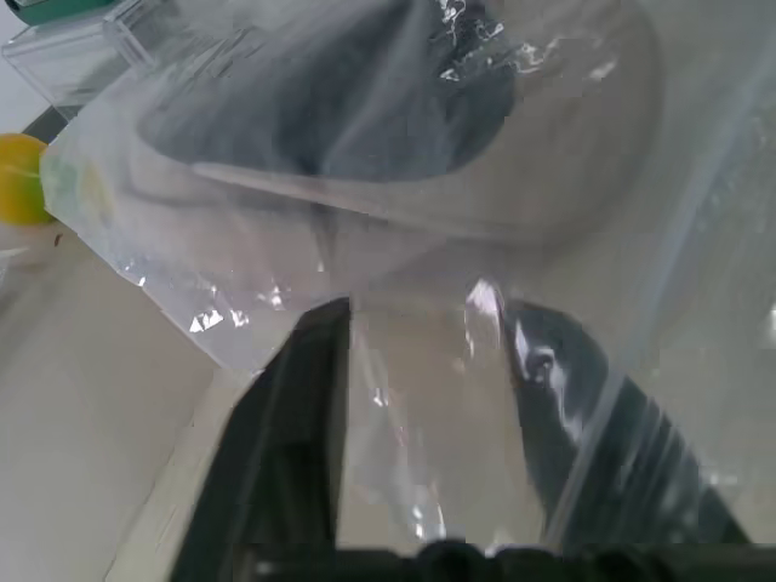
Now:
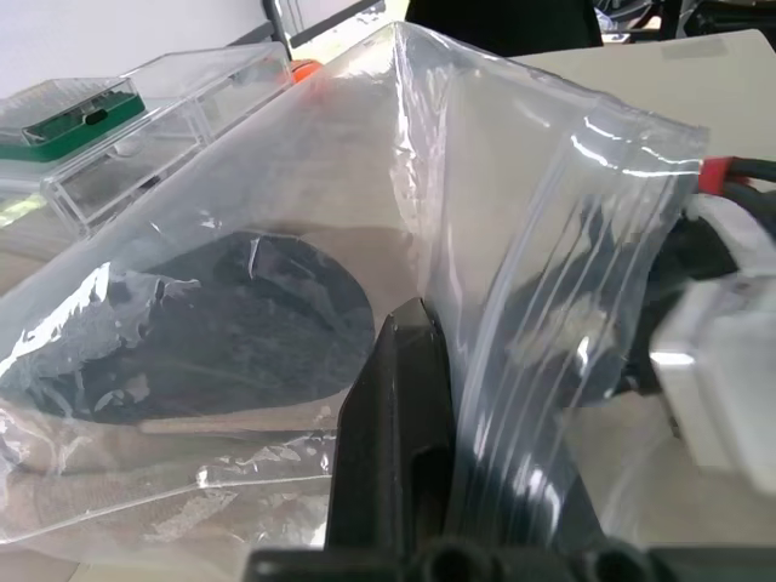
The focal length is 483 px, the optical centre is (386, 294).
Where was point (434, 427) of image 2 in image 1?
on the gripper
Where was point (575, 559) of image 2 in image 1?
on the gripper
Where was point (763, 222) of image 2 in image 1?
out of view
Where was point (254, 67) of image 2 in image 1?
out of view
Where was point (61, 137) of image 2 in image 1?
out of view
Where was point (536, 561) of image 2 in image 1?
on the gripper
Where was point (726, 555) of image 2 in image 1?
on the gripper
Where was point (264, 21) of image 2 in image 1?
out of view
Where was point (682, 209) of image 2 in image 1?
out of view
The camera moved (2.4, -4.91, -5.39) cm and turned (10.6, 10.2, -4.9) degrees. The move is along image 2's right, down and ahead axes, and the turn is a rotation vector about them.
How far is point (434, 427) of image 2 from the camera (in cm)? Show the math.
Same point in image 1: it moves with the camera, so can't triangulate
Estimated depth: about 6.2 cm
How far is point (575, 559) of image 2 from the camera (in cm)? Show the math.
Same point in image 1: it moves with the camera, so can't triangulate
Estimated depth: about 4.3 cm
